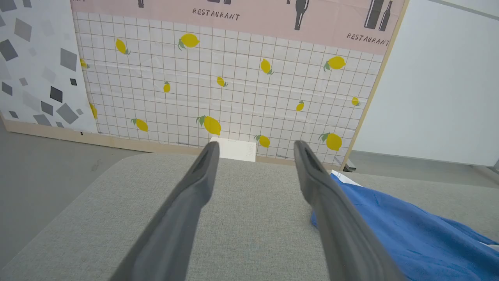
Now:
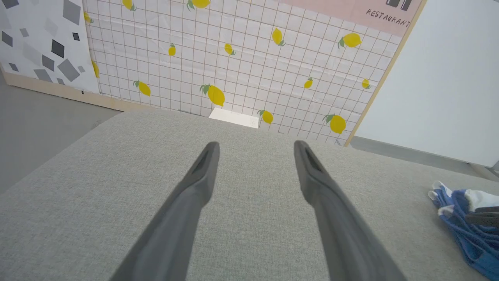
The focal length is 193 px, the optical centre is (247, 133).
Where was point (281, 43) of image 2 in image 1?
[270, 72]
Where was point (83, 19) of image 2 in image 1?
[80, 65]
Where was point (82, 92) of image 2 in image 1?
[81, 133]
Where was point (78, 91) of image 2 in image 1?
[77, 132]
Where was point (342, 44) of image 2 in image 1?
[328, 67]
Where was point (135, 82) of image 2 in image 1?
[132, 120]
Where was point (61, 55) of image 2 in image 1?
[60, 100]
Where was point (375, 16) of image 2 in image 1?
[355, 39]
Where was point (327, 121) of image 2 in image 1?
[323, 139]
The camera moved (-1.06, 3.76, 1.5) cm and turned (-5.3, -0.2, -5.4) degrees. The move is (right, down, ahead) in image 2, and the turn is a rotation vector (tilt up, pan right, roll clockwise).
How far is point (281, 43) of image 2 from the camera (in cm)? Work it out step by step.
In image 1: (270, 72)
Lens distortion: small
Without the rotation = (270, 72) rotated by (5.3, 0.2, 5.4) degrees = (278, 54)
Disparity in y = 54 - 43 = 11 px
Pixels from centre = 54 - 133 = -79 px
Depth = (focal length * move down - pixels from centre * move ahead) / disparity = (193 * 3.76 - (-79) * 1.5) / 11 = (725.68 - (-118.5)) / 11 = 844.18 / 11 = 76.7 cm
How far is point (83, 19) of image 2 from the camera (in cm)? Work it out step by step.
In image 1: (80, 65)
Lens distortion: too large to triangulate
Depth by eye: about 75.6 cm
